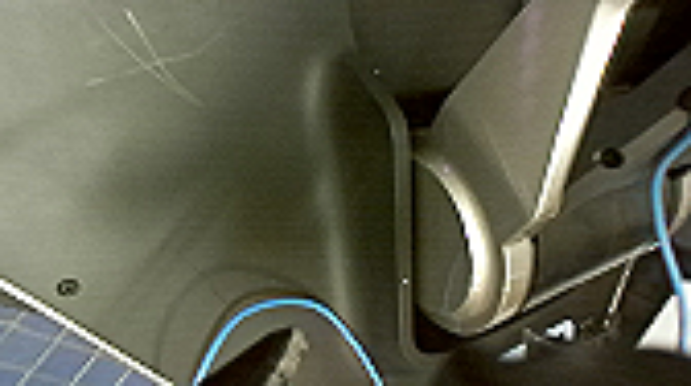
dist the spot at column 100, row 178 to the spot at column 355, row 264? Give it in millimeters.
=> 149
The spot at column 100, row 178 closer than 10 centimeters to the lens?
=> Nope.
